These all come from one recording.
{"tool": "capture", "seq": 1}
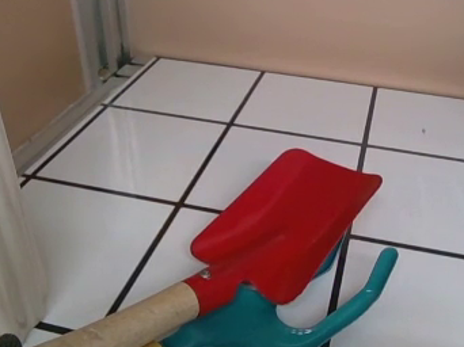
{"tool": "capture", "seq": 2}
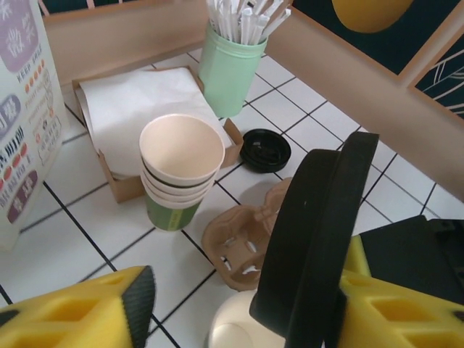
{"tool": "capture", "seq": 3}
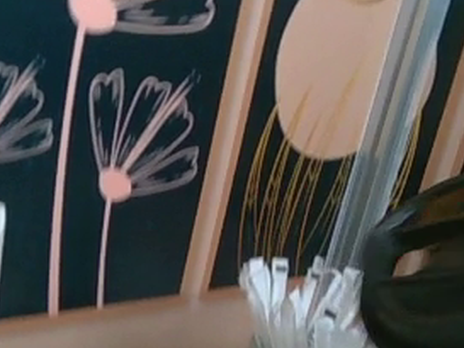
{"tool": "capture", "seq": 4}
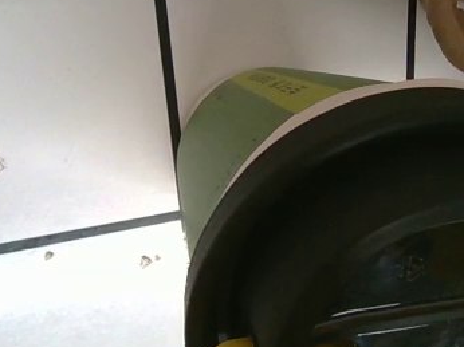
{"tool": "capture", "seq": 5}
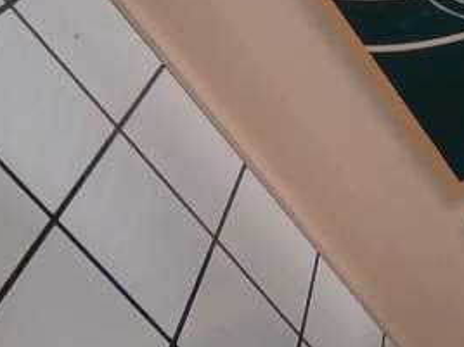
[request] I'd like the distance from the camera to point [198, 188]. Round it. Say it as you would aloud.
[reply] Nineteen inches.
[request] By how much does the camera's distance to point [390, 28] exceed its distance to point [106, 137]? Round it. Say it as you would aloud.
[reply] Four inches.
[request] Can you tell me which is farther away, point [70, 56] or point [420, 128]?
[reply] Point [420, 128].
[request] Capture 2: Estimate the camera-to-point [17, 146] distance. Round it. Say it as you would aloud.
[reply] Twelve inches.
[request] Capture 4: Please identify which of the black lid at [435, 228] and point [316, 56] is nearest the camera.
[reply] The black lid at [435, 228].
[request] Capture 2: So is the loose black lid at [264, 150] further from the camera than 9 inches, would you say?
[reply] Yes.
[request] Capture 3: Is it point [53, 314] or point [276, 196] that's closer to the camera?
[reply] Point [53, 314].
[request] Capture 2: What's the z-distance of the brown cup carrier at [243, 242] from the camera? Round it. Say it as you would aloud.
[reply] Sixteen inches.
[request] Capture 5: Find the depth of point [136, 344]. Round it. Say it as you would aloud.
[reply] Fourteen inches.
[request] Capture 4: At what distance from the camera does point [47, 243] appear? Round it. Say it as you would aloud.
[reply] Eight inches.
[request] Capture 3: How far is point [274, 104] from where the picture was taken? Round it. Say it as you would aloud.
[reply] Thirty inches.
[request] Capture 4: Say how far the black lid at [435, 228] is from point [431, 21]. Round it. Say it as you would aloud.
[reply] Four inches.
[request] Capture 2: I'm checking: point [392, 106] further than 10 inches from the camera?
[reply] Yes.
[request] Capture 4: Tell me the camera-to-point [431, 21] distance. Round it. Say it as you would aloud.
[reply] Seven inches.
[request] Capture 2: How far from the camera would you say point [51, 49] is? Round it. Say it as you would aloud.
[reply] Eighteen inches.
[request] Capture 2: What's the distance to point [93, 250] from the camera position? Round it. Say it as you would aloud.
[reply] Fourteen inches.
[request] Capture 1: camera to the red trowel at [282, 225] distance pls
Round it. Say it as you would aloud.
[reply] Ten inches.
